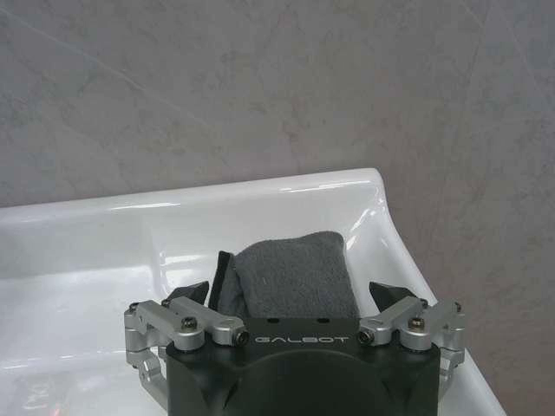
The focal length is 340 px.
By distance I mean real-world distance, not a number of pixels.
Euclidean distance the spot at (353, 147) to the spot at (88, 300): 27 centimeters
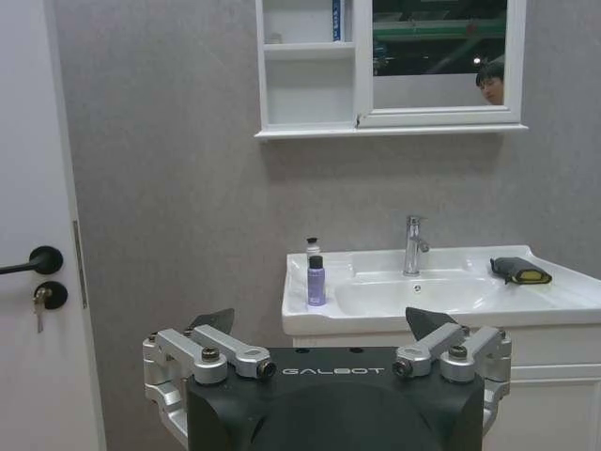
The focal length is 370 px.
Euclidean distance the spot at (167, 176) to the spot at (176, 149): 9 centimeters
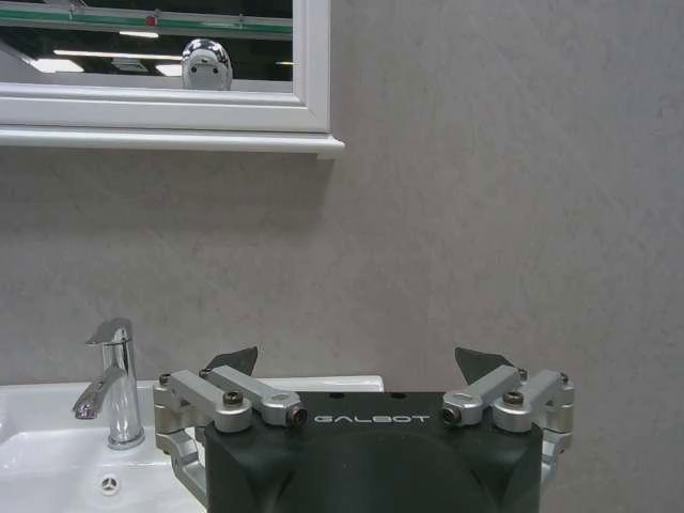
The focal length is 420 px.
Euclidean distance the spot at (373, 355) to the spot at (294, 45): 48 centimeters
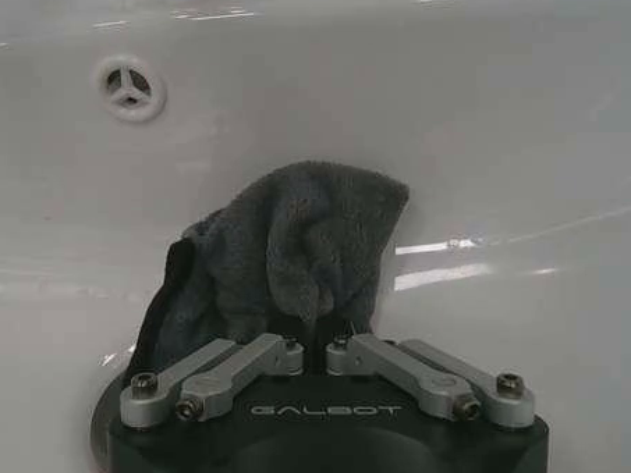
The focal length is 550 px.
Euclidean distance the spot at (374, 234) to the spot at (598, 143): 9 centimeters
